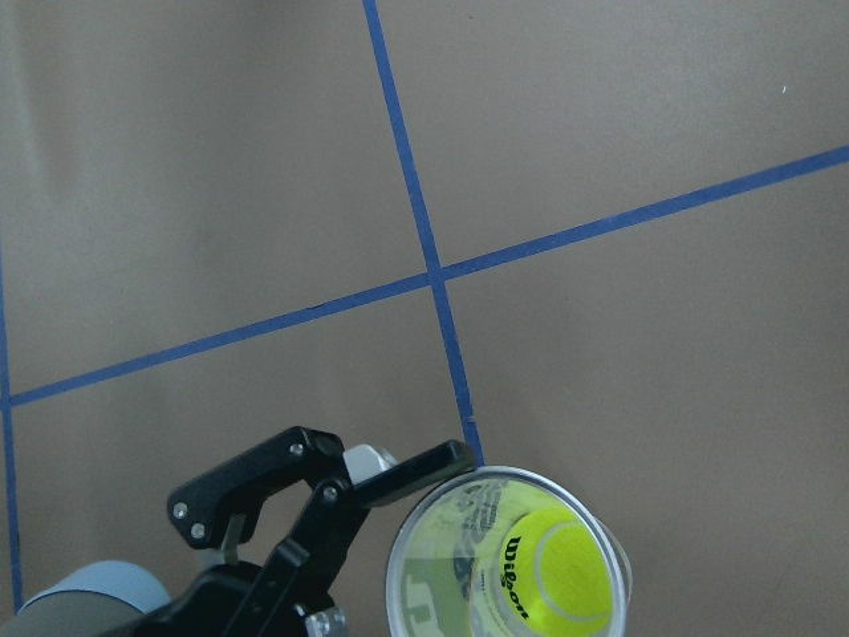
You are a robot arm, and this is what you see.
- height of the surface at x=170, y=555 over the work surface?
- 0.000 m
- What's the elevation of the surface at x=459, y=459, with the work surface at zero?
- 0.167 m
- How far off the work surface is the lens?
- 0.414 m
